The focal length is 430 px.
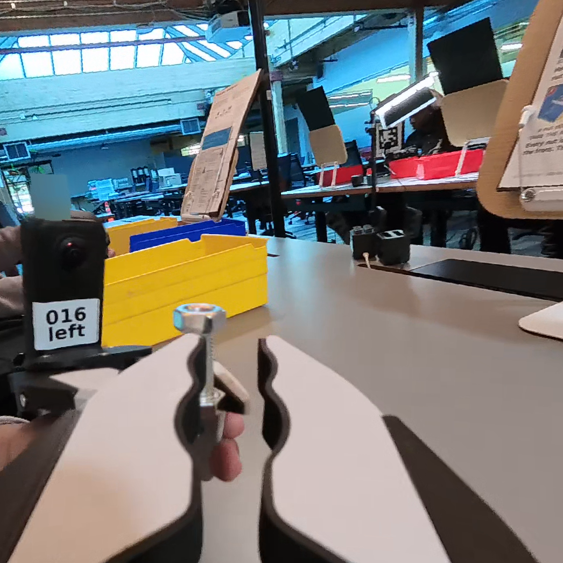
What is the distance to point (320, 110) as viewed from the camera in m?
2.968

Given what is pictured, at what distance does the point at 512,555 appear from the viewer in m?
0.065

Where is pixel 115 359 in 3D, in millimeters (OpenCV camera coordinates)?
(-93, 44, 227)

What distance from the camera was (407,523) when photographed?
68 mm

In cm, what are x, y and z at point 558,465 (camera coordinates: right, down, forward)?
(17.7, 12.3, 28.4)

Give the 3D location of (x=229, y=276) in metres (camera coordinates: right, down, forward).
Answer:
(-0.083, 0.000, 0.646)

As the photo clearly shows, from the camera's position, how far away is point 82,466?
0.072 metres

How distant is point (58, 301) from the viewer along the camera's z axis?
245 millimetres

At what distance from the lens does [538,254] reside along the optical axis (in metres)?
2.675

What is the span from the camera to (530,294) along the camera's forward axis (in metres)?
0.609

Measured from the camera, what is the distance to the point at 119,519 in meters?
0.062

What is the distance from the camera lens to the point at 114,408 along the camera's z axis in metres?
0.089
